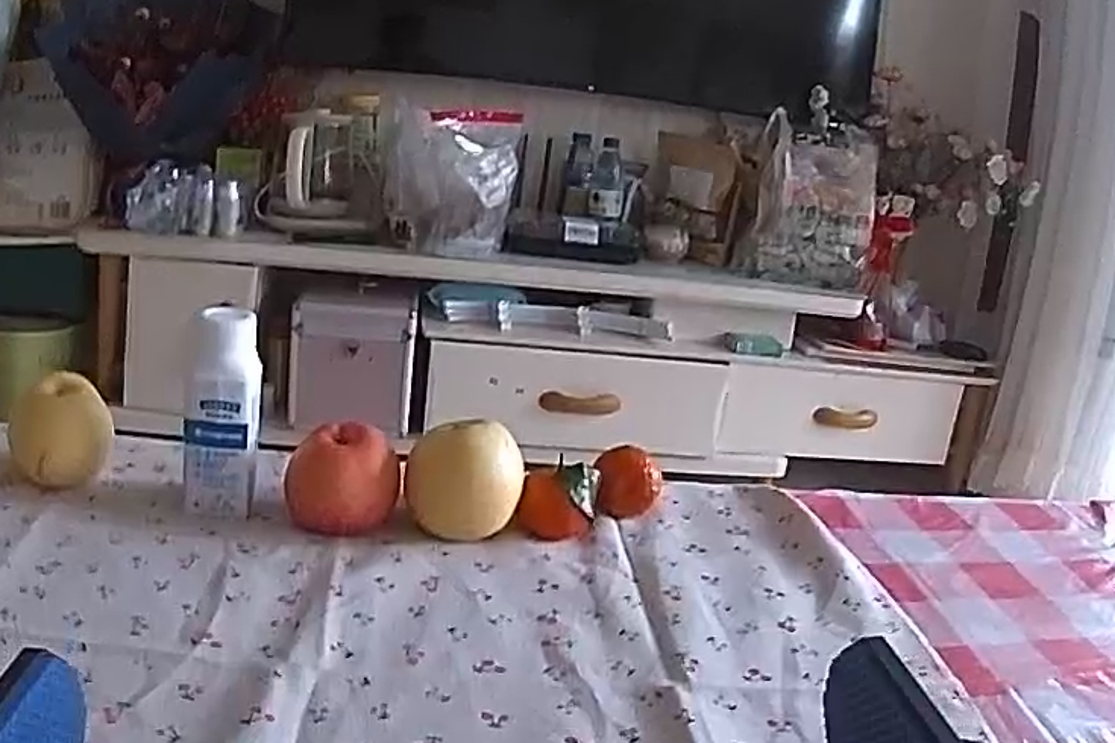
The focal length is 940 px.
Prompt: Does the red apple have a width larger than 4.3 cm? Yes or no?
Response: Yes

Prompt: Find the distance between the white bottle located at (x=223, y=395) and the camera. (Unit: centimeters) Tell me briefly.
Response: Looks like 58.7 cm.

Prompt: Looking at this photo, what's the depth of the red apple? (Unit: centimeters) Answer in a sentence.
Response: I'd estimate 58.6 cm.

